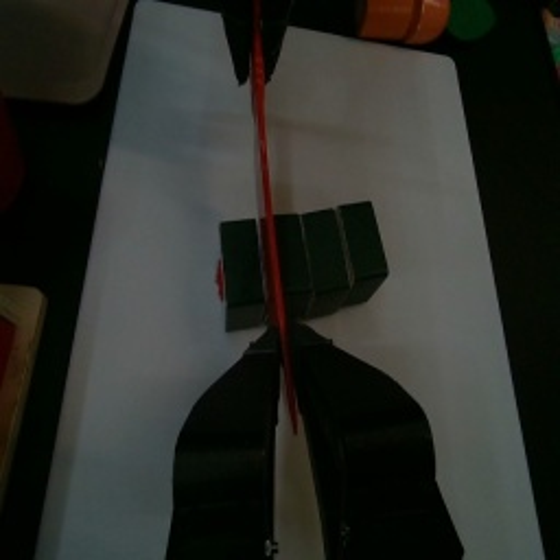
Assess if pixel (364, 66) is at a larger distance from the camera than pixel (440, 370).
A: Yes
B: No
A
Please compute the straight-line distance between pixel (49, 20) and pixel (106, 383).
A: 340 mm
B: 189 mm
B
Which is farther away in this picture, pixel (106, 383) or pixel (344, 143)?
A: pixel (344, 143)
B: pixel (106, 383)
A
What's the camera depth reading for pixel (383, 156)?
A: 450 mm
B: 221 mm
B
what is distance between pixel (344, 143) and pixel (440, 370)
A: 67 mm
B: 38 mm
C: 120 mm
C
